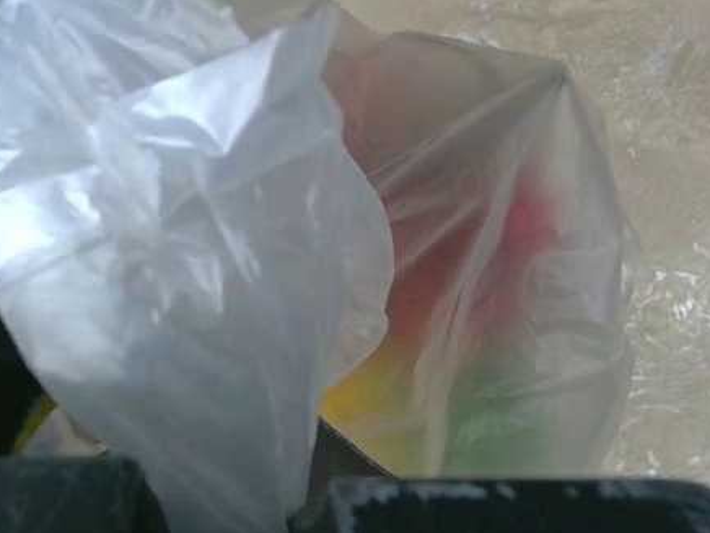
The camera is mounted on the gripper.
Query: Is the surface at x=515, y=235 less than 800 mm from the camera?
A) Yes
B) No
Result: A) Yes
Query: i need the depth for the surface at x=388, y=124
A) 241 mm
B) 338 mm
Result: B) 338 mm
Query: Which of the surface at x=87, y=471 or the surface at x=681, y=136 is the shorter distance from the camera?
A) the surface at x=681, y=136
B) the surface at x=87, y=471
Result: B) the surface at x=87, y=471
